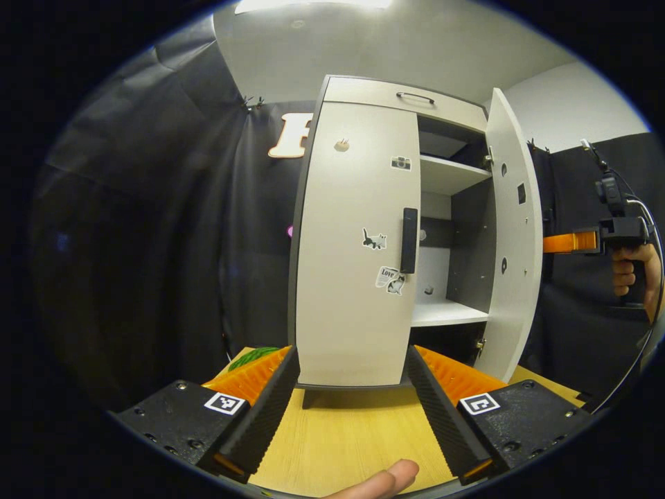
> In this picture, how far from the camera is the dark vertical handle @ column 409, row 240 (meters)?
approximately 0.442 meters
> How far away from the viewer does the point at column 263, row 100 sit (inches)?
approximately 34.8 inches
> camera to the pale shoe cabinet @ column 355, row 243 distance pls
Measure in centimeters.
approximately 45.5 centimeters
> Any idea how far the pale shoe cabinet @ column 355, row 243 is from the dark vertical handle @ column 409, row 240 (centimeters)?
approximately 11.4 centimeters
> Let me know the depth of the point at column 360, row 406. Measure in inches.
approximately 19.1 inches
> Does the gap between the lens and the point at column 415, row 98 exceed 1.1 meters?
nope
